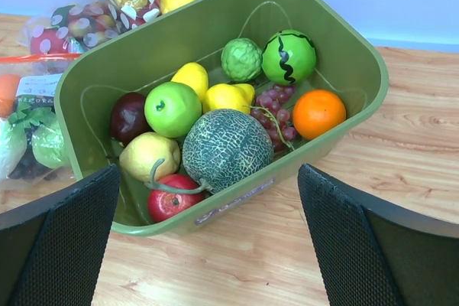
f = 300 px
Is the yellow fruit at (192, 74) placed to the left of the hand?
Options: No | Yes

Yes

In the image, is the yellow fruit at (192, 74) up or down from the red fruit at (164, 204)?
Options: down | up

up

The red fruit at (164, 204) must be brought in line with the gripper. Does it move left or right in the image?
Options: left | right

right

